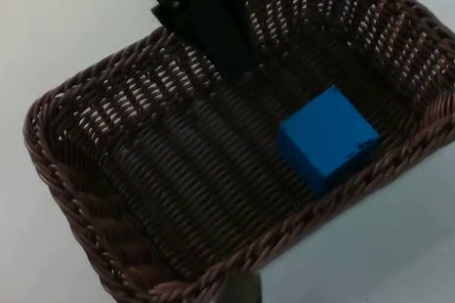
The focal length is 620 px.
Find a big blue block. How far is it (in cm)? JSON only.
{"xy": [327, 139], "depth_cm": 42.0}
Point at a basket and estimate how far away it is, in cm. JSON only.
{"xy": [154, 154], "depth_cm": 48.2}
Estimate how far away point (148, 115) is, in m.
0.49
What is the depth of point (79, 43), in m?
0.54
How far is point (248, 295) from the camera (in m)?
0.10
